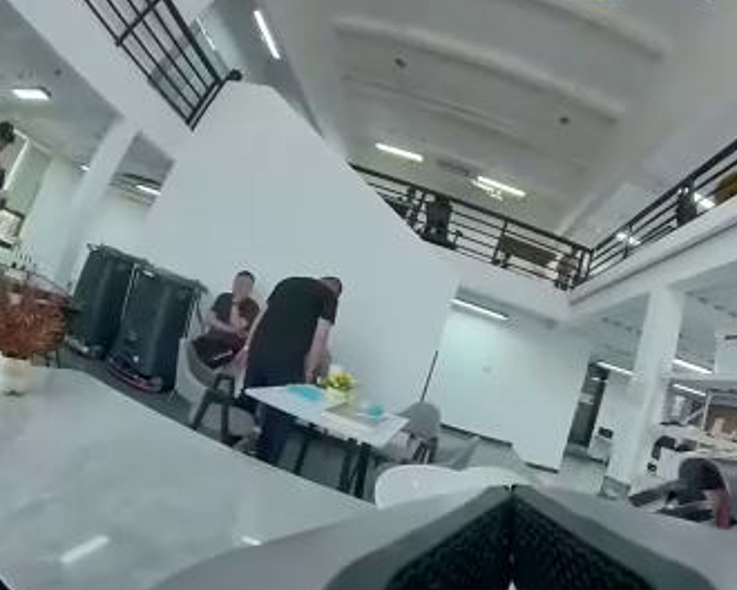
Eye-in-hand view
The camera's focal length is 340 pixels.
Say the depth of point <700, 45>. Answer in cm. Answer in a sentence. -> From the lens, point <700, 45> is about 234.7cm away.
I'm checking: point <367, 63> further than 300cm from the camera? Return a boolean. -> True
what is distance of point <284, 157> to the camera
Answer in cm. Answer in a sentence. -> The z-distance from the camera to point <284, 157> is 400.6cm.
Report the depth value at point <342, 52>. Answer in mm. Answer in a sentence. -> The camera sees point <342, 52> at a depth of 6488mm.
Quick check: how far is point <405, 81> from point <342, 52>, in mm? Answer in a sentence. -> Point <342, 52> lies at a distance from point <405, 81> of about 1445mm.
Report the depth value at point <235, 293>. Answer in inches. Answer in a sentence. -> The z-distance from the camera to point <235, 293> is 131.6in.
